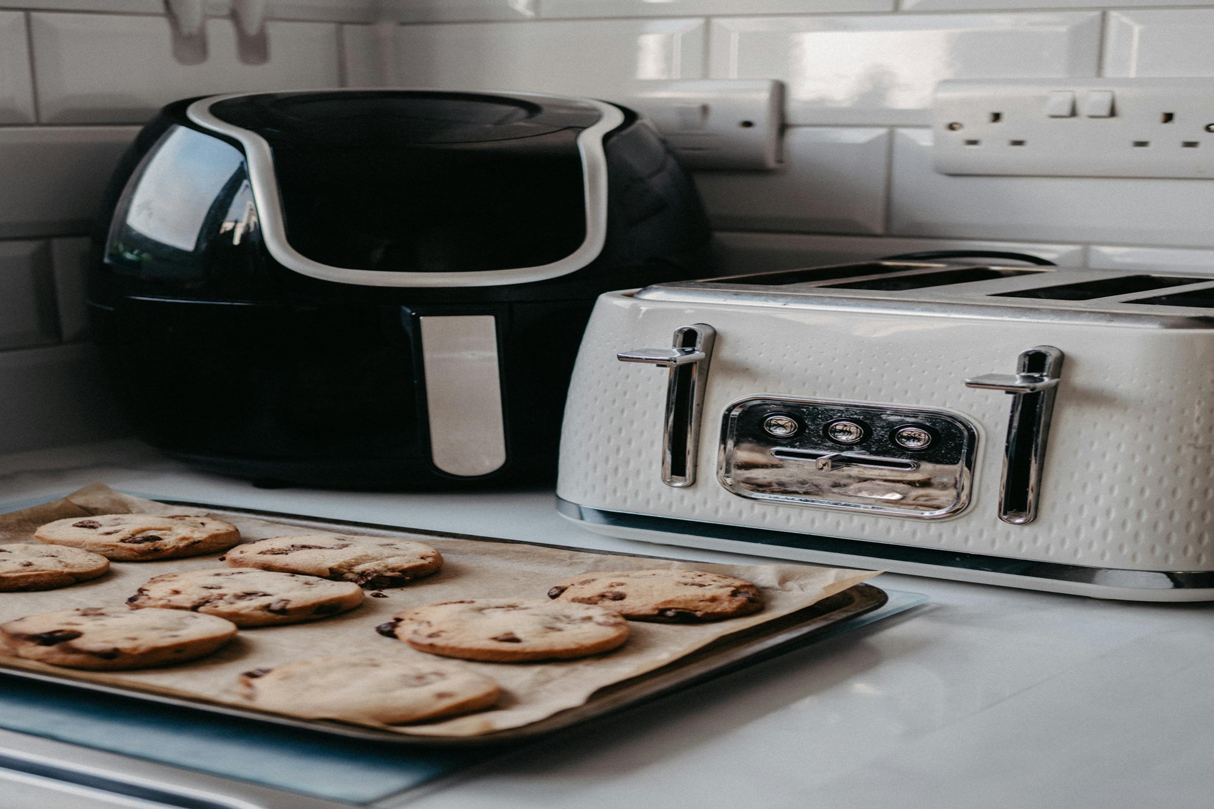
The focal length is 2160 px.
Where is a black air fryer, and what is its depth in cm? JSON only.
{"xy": [375, 279], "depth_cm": 96.0}
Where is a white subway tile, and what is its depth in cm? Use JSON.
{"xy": [895, 59], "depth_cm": 110.8}
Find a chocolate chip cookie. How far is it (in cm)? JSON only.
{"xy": [369, 689], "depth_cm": 69.8}
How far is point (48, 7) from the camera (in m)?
1.09
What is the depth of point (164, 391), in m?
1.00
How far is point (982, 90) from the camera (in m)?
1.07
